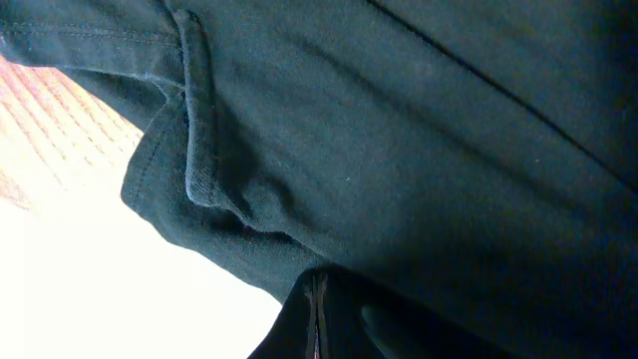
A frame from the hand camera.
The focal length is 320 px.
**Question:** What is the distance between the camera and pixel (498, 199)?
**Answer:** 0.082 meters

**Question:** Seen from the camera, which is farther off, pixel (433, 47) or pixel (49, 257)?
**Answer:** pixel (49, 257)

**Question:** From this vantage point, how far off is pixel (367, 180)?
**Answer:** 0.087 meters

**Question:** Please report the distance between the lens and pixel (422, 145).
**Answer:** 0.084 meters

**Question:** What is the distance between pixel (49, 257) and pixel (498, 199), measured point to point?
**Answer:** 0.188 meters

